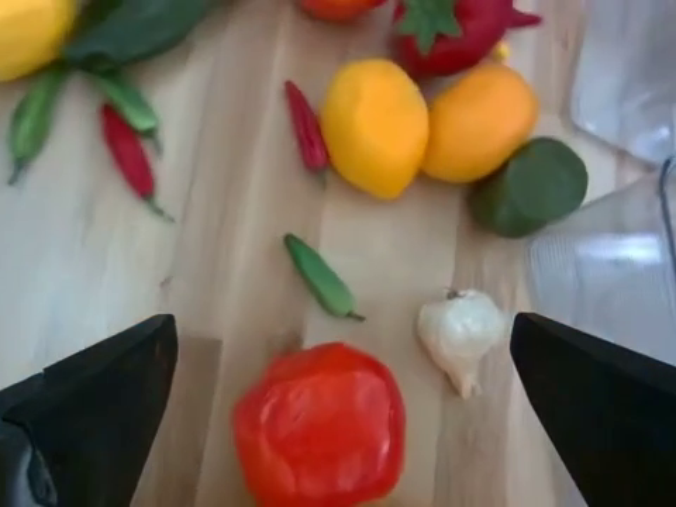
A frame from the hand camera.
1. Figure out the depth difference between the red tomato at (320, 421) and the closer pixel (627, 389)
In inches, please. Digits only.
4.6
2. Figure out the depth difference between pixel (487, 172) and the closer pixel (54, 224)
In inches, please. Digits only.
2.0
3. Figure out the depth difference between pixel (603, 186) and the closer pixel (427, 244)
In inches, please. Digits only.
2.2
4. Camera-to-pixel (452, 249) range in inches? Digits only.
11.5
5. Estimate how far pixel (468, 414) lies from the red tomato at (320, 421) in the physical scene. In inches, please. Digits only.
4.8
